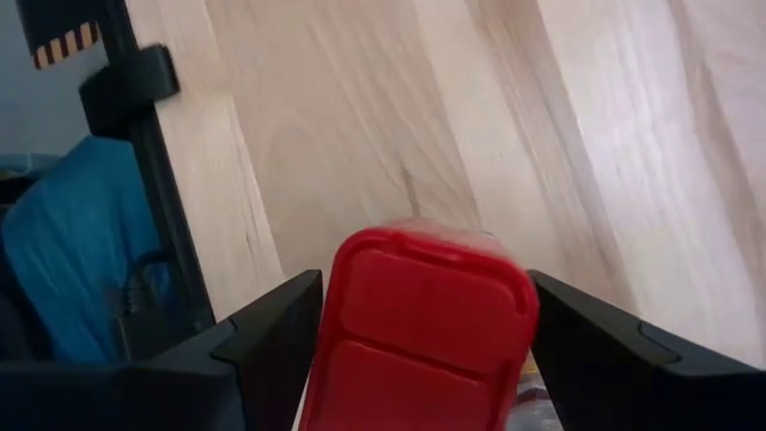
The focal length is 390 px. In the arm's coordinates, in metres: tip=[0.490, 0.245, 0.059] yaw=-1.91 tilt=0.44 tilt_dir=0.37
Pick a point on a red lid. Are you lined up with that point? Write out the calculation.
Red lid: pixel (418, 329)
Spot straight below the gripper: (420, 281)
Gap right in the image ≈ 0.004 m
Gap up in the image ≈ -0.006 m
Image right, in the arm's axes = (cos(yaw), sin(yaw)) = (cos(-1.91), sin(-1.91)) = (-0.333, -0.943)
Image up, in the arm's axes = (-sin(yaw), cos(yaw)) = (0.943, -0.333)
Move = gap right × image right + gap up × image up = 0.004 × (-0.333, -0.943) + (-0.006) × (0.943, -0.333) = (-0.007, -0.002) m
Goal = tip + move = (0.490, 0.245) + (-0.007, -0.002) = (0.483, 0.243) m
Distance to move = √((-0.007)² + (-0.002)²) = 0.007 m
Lined up (within 0.02 m)? 0.007 < 0.02, so yes
